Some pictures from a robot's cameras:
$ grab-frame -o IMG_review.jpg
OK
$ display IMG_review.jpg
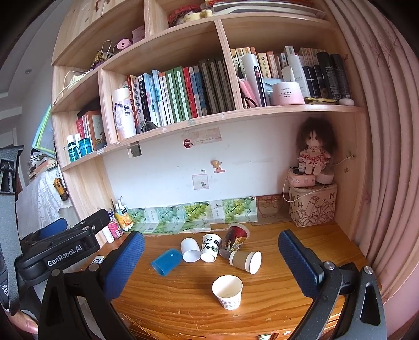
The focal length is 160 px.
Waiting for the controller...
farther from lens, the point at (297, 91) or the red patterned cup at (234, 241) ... red patterned cup at (234, 241)
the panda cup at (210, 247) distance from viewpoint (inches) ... 20.6
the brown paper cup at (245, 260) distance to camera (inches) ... 17.0
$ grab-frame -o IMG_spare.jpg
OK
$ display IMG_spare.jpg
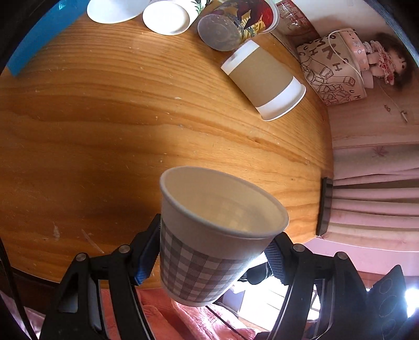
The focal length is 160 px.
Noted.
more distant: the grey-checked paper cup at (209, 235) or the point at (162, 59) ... point at (162, 59)
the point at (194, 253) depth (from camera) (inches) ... 2.5
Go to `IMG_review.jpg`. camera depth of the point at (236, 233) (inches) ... 21.6
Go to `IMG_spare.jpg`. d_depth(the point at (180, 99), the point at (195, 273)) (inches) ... 2.8
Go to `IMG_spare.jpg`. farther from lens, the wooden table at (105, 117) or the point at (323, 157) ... point at (323, 157)
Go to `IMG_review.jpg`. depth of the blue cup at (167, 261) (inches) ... 19.3
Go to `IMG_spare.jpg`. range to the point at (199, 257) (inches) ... 2.5
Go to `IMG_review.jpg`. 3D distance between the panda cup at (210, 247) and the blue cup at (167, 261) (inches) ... 6.2
